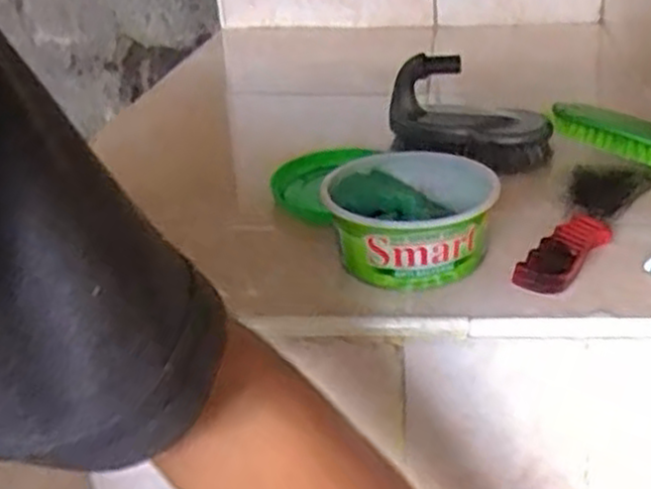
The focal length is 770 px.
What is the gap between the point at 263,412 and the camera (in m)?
0.301

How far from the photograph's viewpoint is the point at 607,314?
1.413ft

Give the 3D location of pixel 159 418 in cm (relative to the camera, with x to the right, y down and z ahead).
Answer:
(-5.0, 5.3, 25.1)

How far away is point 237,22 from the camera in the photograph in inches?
45.50

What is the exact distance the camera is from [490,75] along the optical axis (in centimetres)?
109.1

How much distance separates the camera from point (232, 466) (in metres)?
0.303

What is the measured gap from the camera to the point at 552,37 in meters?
1.063

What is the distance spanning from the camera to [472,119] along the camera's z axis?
64.5 centimetres

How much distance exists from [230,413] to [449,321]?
178 mm

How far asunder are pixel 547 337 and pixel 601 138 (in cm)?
23.5

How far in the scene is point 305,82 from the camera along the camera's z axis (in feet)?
3.838

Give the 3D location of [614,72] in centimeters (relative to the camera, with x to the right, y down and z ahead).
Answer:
(40.1, -23.8, 101.5)

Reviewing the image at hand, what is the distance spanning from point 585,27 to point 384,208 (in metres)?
0.726

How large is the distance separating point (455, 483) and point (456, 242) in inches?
5.50

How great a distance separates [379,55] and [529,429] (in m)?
0.796

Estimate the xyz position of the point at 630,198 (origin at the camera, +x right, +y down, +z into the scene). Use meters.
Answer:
(0.229, -0.034, 0.553)

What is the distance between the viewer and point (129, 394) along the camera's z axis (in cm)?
24.4

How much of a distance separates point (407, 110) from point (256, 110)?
1.943 feet
